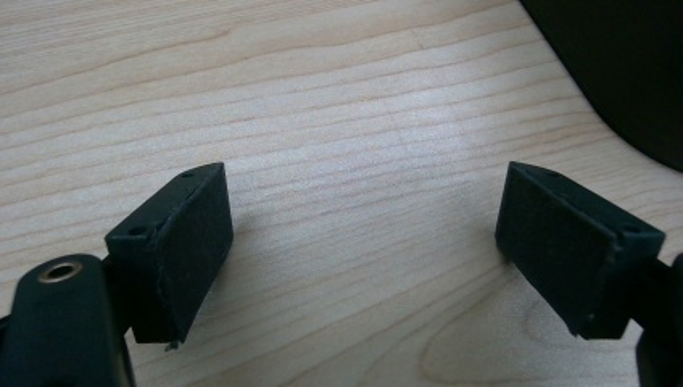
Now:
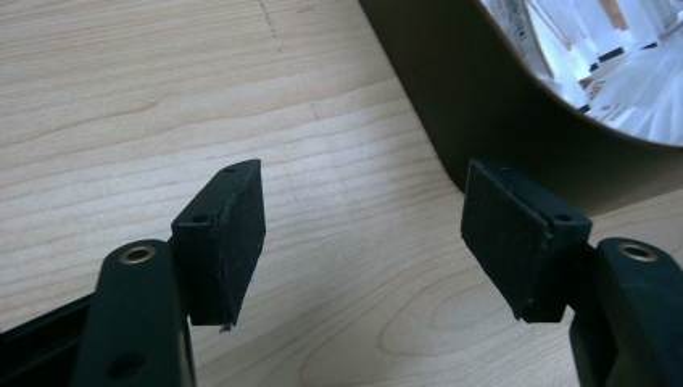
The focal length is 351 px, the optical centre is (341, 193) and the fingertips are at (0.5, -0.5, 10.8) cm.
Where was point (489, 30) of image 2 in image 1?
out of view
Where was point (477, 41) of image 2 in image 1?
out of view
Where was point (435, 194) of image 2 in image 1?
[584, 140]
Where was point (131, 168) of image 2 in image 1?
[201, 101]
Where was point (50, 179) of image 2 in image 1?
[112, 112]
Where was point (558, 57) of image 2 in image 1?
out of view
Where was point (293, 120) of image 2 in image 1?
[393, 49]
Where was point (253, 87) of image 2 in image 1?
[342, 14]
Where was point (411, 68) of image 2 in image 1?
out of view
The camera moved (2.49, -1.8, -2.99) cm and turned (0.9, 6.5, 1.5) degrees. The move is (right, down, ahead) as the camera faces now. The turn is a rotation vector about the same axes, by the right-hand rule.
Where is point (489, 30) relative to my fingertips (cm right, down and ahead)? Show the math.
Match in image 1: out of view, so can't triangulate
Depth by eye ≈ 11.0 cm
Right of the camera = (x - centre x) · depth / focal length = (489 - 341) · 11.0 / 351 = 4.6 cm
Down from the camera = (y - centre y) · depth / focal length = (30 - 193) · 11.0 / 351 = -5.1 cm
Offset = (right, down, depth) - fingertips = (4.6, -5.1, 11.0) - (0.5, -0.5, 10.8) = (4.1, -4.6, 0.2) cm
Between the fingers? no
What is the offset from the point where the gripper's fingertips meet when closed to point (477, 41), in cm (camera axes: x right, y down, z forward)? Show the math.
Match in image 1: out of view, so can't triangulate
Depth by eye ≈ 11.7 cm
Right of the camera = (x - centre x) · depth / focal length = (477 - 341) · 11.7 / 351 = 4.5 cm
Down from the camera = (y - centre y) · depth / focal length = (41 - 193) · 11.7 / 351 = -5.1 cm
Offset = (right, down, depth) - fingertips = (4.5, -5.1, 11.7) - (0.5, -0.5, 10.8) = (4.0, -4.6, 0.9) cm
Between the fingers? no
